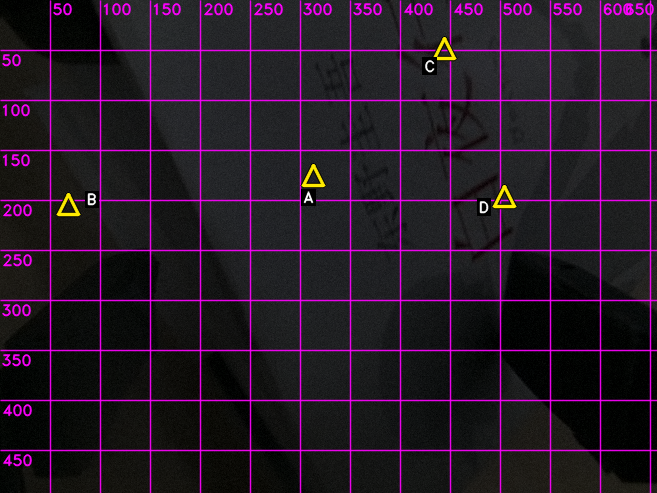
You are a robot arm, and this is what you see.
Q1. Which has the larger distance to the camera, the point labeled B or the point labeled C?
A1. the point labeled B

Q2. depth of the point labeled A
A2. 7.7 cm

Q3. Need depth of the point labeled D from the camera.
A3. 10.9 cm

